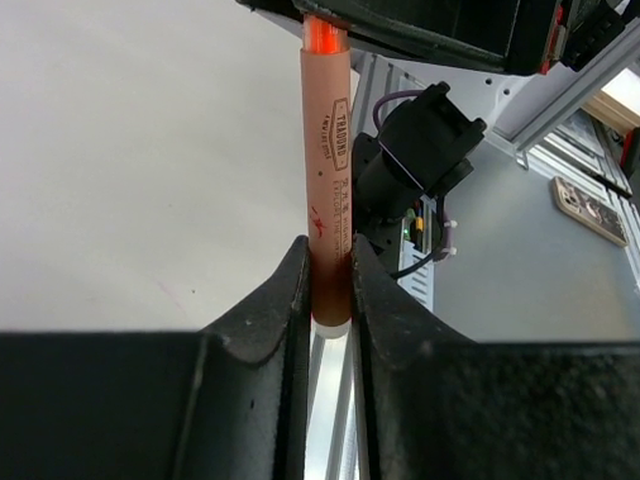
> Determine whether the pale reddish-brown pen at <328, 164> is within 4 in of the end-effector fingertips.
Yes.
